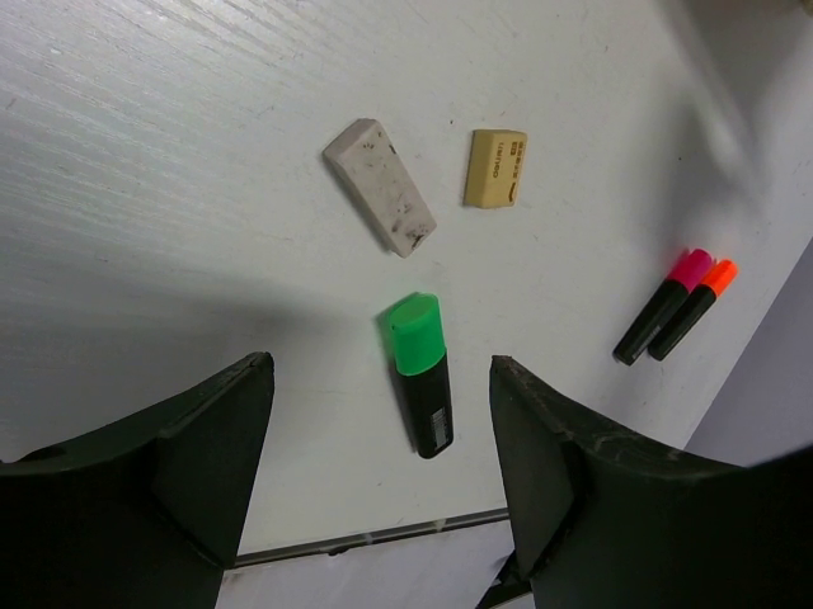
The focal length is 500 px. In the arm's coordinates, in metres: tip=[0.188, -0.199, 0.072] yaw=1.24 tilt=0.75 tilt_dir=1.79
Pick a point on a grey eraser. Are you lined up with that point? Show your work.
Grey eraser: at (380, 203)
Spot straight below the gripper: (285, 292)
Offset right in the picture ≈ 0.036 m
Offset up in the picture ≈ 0.030 m
Picture right, in the arm's axes = (cos(yaw), sin(yaw)) = (cos(1.24), sin(1.24)) = (0.325, 0.946)
Picture up, in the arm's axes = (-sin(yaw), cos(yaw)) = (-0.946, 0.325)
Move = offset right × picture right + offset up × picture up = 0.036 × (0.325, 0.946) + 0.030 × (-0.946, 0.325) = (-0.017, 0.044) m
Target = tip + move = (0.188, -0.199) + (-0.017, 0.044) = (0.171, -0.155) m
Length of the move = √((-0.017)² + 0.044²) = 0.047 m
Lined up (within 0.02 m)? 0.047 ≥ 0.02, so no
